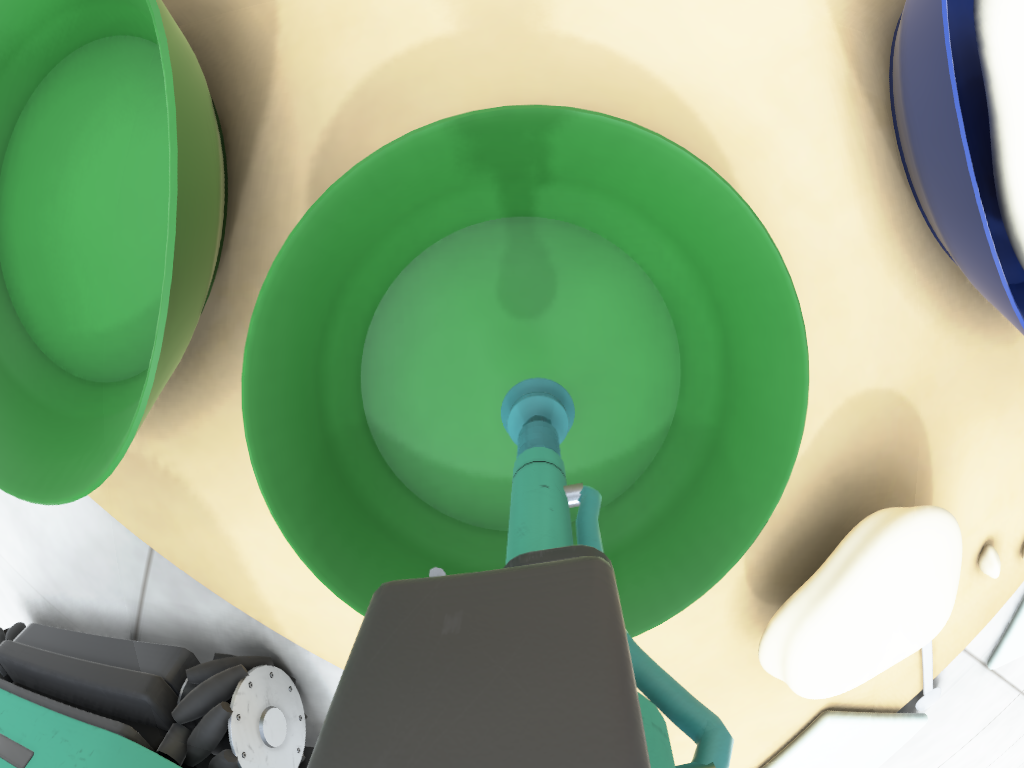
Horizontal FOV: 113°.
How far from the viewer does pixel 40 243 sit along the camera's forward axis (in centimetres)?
28.0

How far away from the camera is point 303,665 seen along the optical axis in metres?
0.42

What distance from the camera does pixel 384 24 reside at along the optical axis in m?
0.24

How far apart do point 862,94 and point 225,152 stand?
0.40 m

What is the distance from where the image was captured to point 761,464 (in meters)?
0.25

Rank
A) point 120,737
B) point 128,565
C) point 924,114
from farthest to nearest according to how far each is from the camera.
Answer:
point 128,565 > point 120,737 > point 924,114

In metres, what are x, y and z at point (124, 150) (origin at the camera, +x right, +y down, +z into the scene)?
(-0.263, -0.158, 0.260)

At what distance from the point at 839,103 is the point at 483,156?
0.23m

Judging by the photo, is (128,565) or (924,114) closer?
(924,114)

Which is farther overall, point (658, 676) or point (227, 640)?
point (227, 640)

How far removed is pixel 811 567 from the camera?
1.134 ft

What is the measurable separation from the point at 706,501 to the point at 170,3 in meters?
0.47

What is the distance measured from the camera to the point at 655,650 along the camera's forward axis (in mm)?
374

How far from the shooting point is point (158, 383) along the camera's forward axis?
0.703ft

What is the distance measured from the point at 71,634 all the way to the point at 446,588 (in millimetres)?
644

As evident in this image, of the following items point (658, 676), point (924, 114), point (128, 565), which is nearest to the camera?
point (658, 676)

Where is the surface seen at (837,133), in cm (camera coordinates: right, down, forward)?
(19.9, -15.3, 25.0)

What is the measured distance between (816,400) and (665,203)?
17.7 centimetres

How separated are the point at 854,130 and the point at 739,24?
3.81 inches

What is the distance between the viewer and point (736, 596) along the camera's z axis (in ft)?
1.16

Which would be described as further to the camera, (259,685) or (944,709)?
(944,709)

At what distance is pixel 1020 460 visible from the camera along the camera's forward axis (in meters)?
0.31

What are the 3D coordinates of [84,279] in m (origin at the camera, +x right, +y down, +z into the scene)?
(-0.316, -0.077, 0.288)
